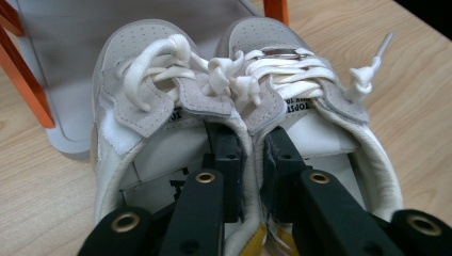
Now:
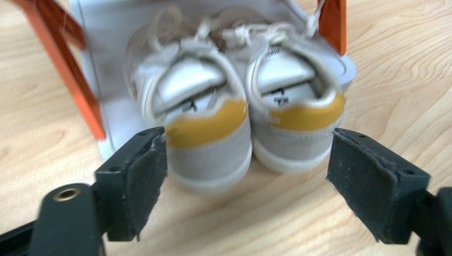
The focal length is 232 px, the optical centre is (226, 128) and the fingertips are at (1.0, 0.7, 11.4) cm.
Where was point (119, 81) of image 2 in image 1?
[69, 69]
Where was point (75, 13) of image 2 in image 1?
[9, 0]
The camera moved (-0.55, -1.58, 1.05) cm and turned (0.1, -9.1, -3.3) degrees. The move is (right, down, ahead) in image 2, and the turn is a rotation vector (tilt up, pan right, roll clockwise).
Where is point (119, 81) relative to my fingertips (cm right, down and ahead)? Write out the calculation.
In image 1: (69, 69)
Lens distortion: small
Corrected for the turn = (69, 69) rotated by (-0.1, 9.1, 3.3) degrees = (121, 67)
Shift in y = 67 - 81 = -14 px
Pixels from centre = 67 - 128 = -61 px
Depth = (focal length × move down - pixels from centre × move ahead) / shift = (232 × (-1.58) - (-61) × 1.05) / (-14) = (-366.56 - (-64.05)) / (-14) = -302.51 / (-14) = 21.6 cm
Right of the camera = (x - centre x) × depth / focal length = (119 - 226) × 21.6 / 232 = -10.0 cm
Down from the camera = (y - centre y) × depth / focal length = (81 - 128) × 21.6 / 232 = -4.4 cm
Offset = (right, down, depth) - fingertips = (-10.0, -4.4, 21.6) - (1.0, 0.7, 11.4) = (-11.0, -5.1, 10.2) cm
If I closed now, would that point be between the fingertips? no
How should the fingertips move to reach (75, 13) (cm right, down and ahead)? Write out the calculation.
In image 1: (9, 0)
Lens distortion: small, but the point shifts too little to triangulate reliably
Estimated depth ≈ 25.6 cm
Right of the camera ≈ -16.9 cm
Down from the camera ≈ -12.8 cm
Offset = (right, down, depth) - fingertips = (-16.9, -12.8, 25.6) - (1.0, 0.7, 11.4) = (-17.9, -13.5, 14.2) cm
If I closed now, would that point be between the fingertips? no
